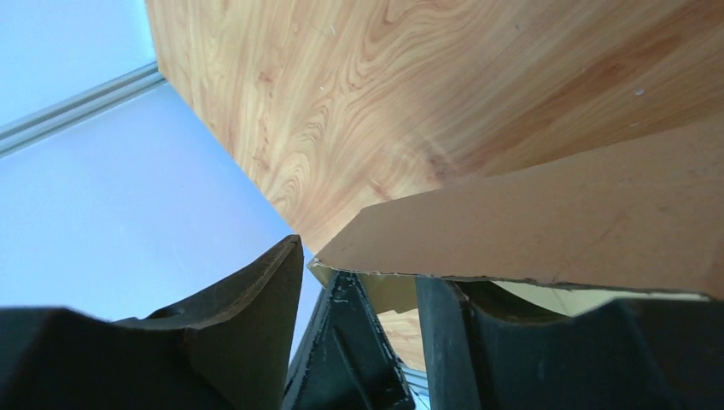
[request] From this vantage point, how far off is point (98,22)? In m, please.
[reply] 0.535m
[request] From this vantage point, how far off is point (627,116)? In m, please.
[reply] 0.176m
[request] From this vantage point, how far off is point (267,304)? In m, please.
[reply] 0.094m
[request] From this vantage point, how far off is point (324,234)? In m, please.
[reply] 0.558m
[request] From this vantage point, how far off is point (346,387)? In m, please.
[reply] 0.199m
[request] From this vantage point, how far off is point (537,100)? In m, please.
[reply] 0.203m
